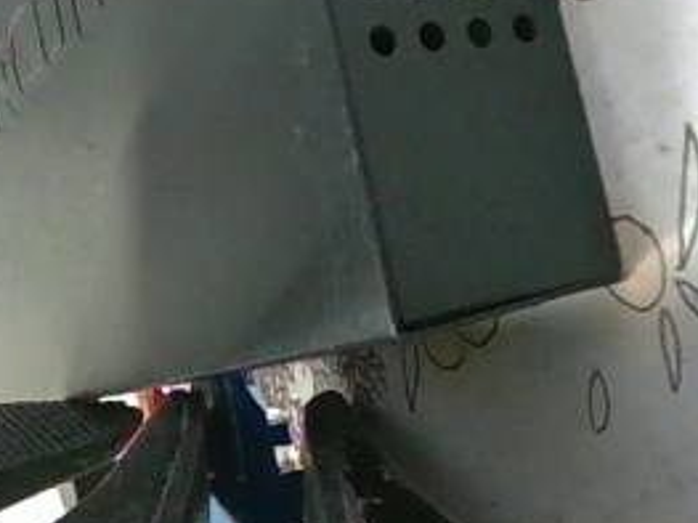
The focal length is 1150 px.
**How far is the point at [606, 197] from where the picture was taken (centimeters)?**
10.5 cm

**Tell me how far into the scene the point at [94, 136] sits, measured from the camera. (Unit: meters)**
0.142 m

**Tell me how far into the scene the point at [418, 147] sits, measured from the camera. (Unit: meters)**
0.096 m

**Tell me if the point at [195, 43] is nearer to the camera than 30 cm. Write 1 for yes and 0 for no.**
1

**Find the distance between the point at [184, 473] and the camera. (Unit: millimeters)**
109 mm

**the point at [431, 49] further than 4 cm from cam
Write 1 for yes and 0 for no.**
1

